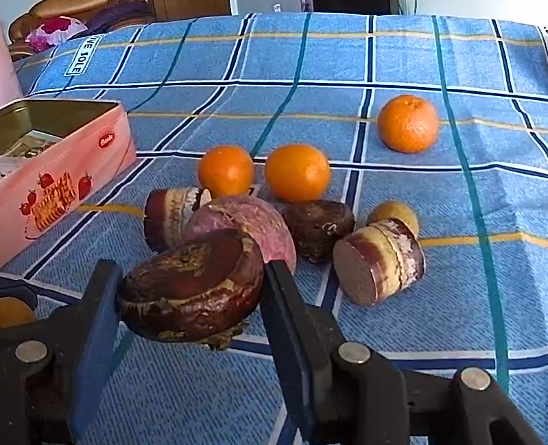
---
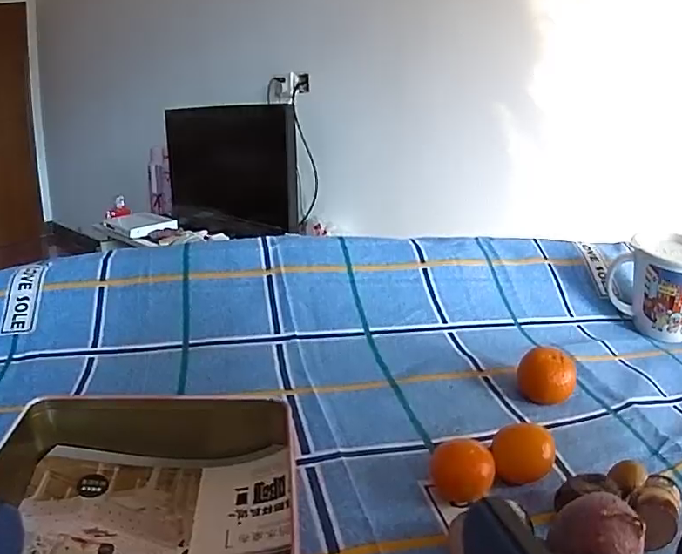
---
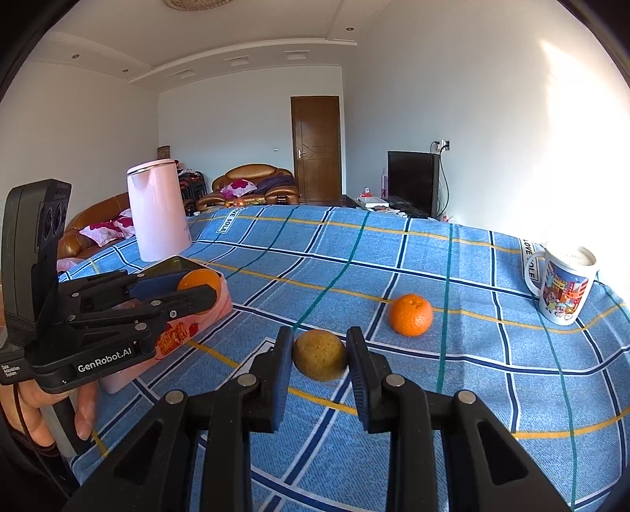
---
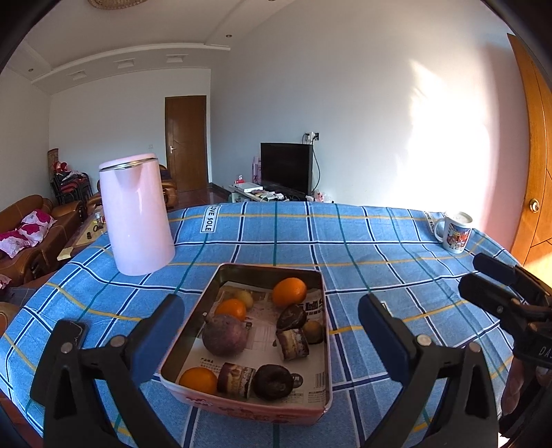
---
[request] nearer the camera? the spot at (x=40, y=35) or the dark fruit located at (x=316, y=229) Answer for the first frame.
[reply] the dark fruit located at (x=316, y=229)
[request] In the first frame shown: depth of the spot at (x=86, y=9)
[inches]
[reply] 124.8 inches
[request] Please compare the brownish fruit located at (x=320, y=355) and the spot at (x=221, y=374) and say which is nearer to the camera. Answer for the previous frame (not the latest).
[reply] the brownish fruit located at (x=320, y=355)
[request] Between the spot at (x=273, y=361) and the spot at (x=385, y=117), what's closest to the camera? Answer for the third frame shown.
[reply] the spot at (x=273, y=361)
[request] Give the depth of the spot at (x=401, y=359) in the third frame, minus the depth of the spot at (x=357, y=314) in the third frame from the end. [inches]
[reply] -10.8 inches
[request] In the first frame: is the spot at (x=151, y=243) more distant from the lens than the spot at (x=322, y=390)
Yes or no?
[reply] yes
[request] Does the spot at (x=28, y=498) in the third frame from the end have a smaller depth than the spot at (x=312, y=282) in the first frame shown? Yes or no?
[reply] no
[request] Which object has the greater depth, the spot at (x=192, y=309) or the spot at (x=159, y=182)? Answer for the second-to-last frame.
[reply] the spot at (x=159, y=182)
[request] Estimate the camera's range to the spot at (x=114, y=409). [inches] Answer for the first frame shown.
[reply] 5.7 inches
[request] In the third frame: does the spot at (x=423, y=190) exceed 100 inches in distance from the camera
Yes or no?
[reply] no
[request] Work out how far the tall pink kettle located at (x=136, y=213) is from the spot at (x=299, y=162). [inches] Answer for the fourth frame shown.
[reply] 62.8 inches
